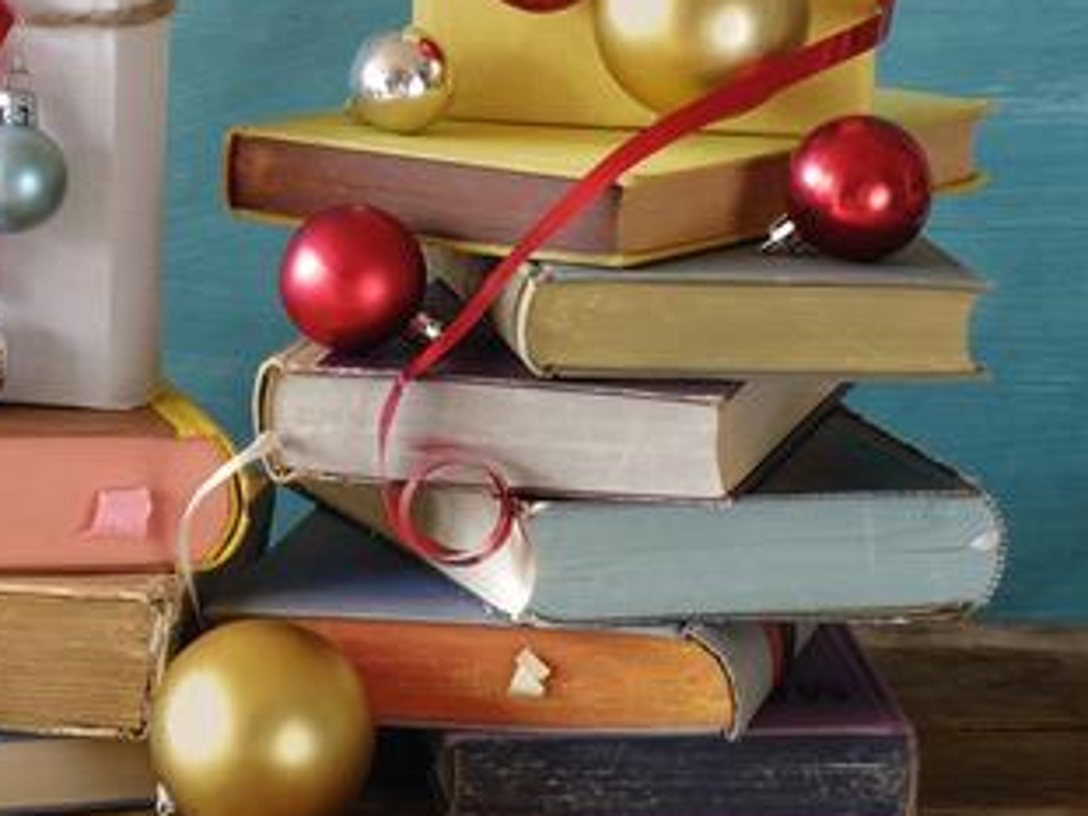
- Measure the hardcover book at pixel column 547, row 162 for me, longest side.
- 0.21 m
